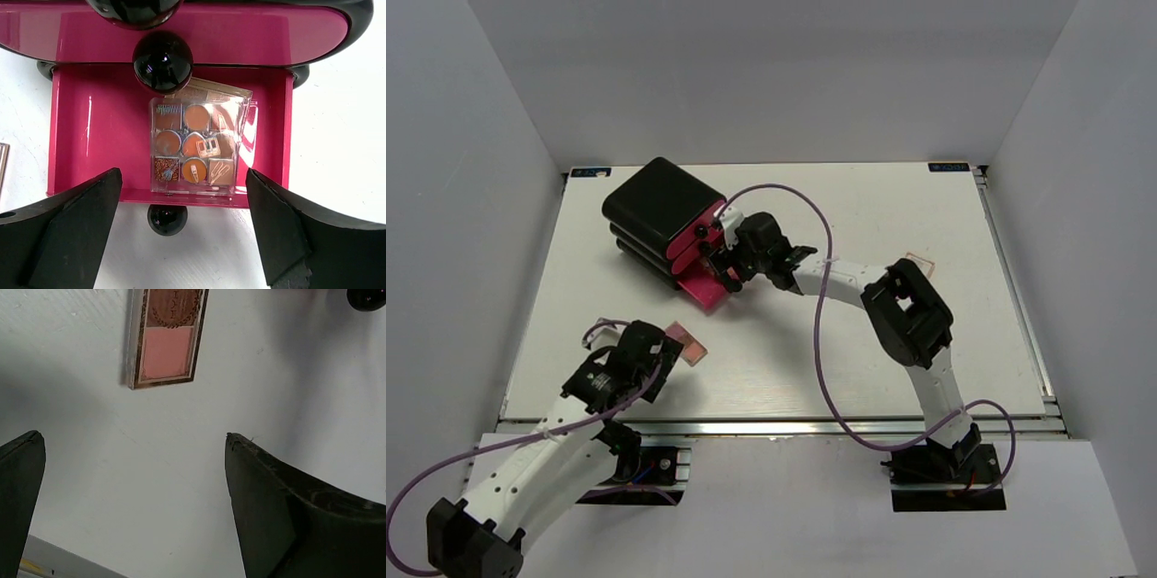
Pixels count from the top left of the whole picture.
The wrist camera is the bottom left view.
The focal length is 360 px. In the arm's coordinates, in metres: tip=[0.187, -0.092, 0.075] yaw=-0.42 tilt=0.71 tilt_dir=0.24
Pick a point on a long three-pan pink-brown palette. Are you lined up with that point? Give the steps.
Long three-pan pink-brown palette: at (173, 290)
Going straight down, the gripper lands at: (69, 384)
Gap right in the image: about 0.062 m
Gap up in the image: about 0.045 m
Image right, in the arm's axes = (cos(yaw), sin(yaw)) = (cos(-0.42), sin(-0.42)) = (0.913, -0.408)
Image up, in the arm's axes = (-sin(yaw), cos(yaw)) = (0.408, 0.913)
Move = gap right * image right + gap up * image up = 0.062 * (0.913, -0.408) + 0.045 * (0.408, 0.913) = (0.075, 0.016) m
Goal = tip + move = (0.187, -0.092) + (0.075, 0.016) = (0.262, -0.076) m
Length of the move = sqrt(0.075^2 + 0.016^2) = 0.077 m
Lined up (within 0.02 m)? 0.077 >= 0.02, so no
